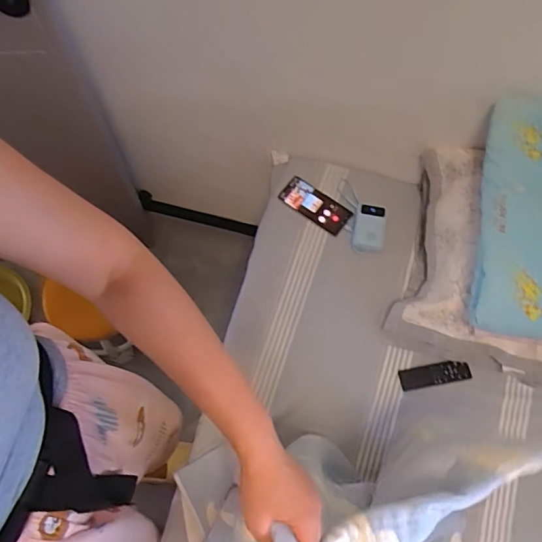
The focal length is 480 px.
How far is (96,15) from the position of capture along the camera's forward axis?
2.684 ft

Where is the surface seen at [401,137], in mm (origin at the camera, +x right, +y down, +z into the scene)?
(256, -262, 940)

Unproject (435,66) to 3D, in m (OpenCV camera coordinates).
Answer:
(0.236, -0.293, 0.688)

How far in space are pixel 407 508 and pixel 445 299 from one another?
1.527 feet

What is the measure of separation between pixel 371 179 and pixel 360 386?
1.511ft

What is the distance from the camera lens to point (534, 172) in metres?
0.789

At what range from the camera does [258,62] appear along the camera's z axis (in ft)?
2.586

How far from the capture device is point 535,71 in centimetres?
68.9

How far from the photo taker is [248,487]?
0.424 metres

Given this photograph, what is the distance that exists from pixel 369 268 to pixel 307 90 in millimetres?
388

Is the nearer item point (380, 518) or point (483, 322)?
point (380, 518)

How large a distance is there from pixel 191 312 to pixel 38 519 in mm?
234

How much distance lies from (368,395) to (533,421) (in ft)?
1.034

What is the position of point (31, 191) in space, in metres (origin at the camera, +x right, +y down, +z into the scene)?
(-0.168, -0.056, 0.336)

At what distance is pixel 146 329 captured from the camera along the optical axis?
42.9cm

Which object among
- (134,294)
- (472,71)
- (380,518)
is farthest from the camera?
(472,71)

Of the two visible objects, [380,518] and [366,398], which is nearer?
[380,518]

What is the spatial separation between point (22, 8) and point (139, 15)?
0.561 ft

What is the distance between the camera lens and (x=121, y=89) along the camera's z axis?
0.985 m

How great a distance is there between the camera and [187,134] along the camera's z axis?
1.070 m

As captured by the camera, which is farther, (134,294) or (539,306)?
(539,306)

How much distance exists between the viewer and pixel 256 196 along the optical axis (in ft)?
4.132

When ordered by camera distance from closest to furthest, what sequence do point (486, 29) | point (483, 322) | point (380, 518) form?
point (380, 518) < point (486, 29) < point (483, 322)
